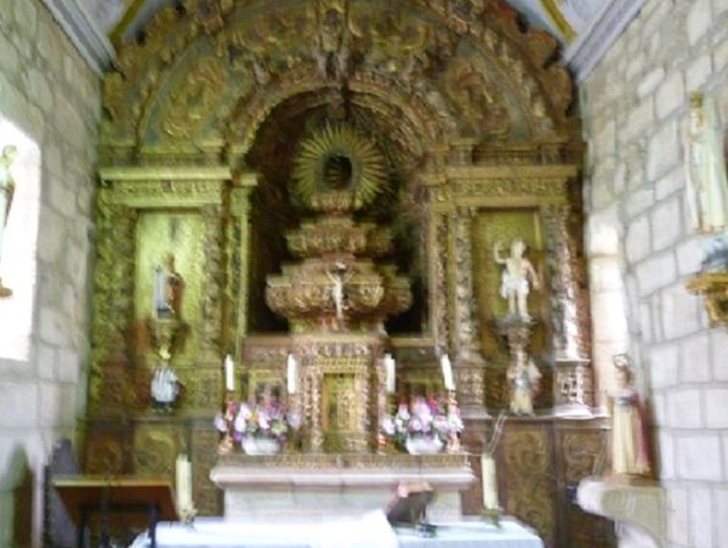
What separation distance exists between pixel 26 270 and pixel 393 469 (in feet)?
10.3

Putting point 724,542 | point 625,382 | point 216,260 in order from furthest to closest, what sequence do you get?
point 216,260, point 625,382, point 724,542

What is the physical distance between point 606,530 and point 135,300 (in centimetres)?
453

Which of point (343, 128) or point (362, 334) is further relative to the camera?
point (343, 128)

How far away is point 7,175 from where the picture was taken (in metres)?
5.28

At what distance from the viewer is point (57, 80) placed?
7.07 meters

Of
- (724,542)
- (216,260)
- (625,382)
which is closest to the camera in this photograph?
(724,542)

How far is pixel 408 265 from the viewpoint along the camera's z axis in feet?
29.7

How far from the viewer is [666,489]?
6.30 metres

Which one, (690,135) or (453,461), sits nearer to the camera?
(690,135)

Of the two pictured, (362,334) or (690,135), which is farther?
(362,334)

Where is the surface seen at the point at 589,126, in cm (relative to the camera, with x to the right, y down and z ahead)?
(207, -135, 824)

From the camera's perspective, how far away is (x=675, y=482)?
6.16 m

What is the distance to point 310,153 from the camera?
360 inches

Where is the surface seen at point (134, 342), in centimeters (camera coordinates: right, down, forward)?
(-207, 61, 789)

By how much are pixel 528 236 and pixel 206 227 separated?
9.79ft

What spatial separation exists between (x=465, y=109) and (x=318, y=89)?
1438mm

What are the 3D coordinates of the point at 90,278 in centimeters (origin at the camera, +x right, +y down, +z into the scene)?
(-247, 4, 788)

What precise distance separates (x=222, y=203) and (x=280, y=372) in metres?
1.65

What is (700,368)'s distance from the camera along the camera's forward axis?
575cm

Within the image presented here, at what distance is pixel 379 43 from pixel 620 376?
12.9 ft

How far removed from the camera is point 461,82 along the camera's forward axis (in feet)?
28.1

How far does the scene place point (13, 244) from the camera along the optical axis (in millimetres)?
6373
